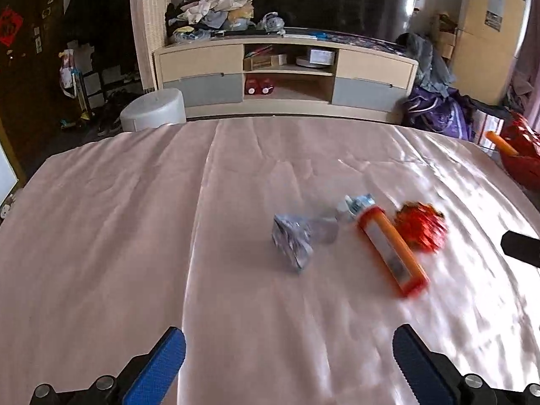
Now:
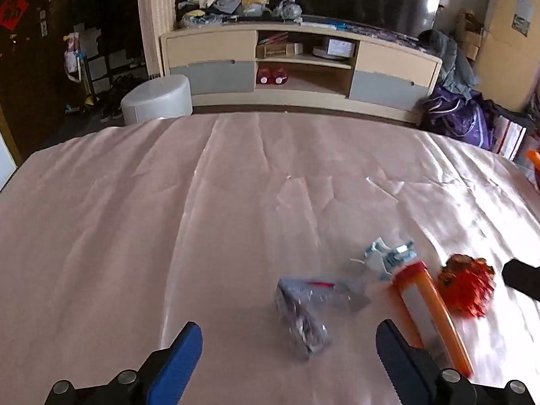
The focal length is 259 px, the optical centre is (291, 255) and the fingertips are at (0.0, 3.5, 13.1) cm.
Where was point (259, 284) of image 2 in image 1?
[259, 226]
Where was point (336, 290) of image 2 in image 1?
[316, 228]
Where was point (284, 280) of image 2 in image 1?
[278, 216]
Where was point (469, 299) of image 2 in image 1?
[419, 231]
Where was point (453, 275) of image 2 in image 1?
[405, 216]
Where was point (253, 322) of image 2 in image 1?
[255, 249]
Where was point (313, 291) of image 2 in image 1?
[299, 223]
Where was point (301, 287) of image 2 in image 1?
[290, 221]
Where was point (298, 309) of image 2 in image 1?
[288, 235]
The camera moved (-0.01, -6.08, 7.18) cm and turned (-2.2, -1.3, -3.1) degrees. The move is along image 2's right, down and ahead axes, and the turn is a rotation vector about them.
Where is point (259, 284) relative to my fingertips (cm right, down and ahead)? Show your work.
Match in image 1: (259, 226)
Lens distortion: small
Without the rotation = (259, 226) rotated by (2.2, 1.3, 3.1) degrees = (267, 214)
Disparity in y = 214 - 284 = -70 px
Pixels from centre = 214 - 255 = -41 px
Depth = (focal length * move down - pixels from centre * move ahead) / disparity = (259 * (-6.08) - (-41) * 7.18) / (-70) = (-1574.72 - (-294.38)) / (-70) = -1280.34 / (-70) = 18.3 cm
Right of the camera = (x - centre x) * depth / focal length = (259 - 291) * 18.3 / 259 = -2.3 cm
Down from the camera = (y - centre y) * depth / focal length = (284 - 255) * 18.3 / 259 = 2.0 cm
From the fingertips = (right, down, depth) - fingertips = (-2.3, 2.0, 18.3) - (0.0, 3.5, 13.1) = (-2.3, -1.5, 5.2) cm
If I closed now, would that point be between the fingertips? no
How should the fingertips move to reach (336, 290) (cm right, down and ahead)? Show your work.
Match in image 1: (316, 228)
Lens distortion: small
Without the rotation = (316, 228) rotated by (2.2, 1.3, 3.1) degrees = (324, 219)
Disparity in y = 219 - 290 = -71 px
Pixels from centre = 219 - 255 = -36 px
Depth = (focal length * move down - pixels from centre * move ahead) / disparity = (259 * (-6.08) - (-36) * 7.18) / (-71) = (-1574.72 - (-258.48)) / (-71) = -1316.24 / (-71) = 18.5 cm
Right of the camera = (x - centre x) * depth / focal length = (336 - 291) * 18.5 / 259 = 3.2 cm
Down from the camera = (y - centre y) * depth / focal length = (290 - 255) * 18.5 / 259 = 2.5 cm
From the fingertips = (right, down, depth) - fingertips = (3.2, 2.5, 18.5) - (0.0, 3.5, 13.1) = (3.2, -1.0, 5.4) cm
If I closed now, would that point be between the fingertips? no
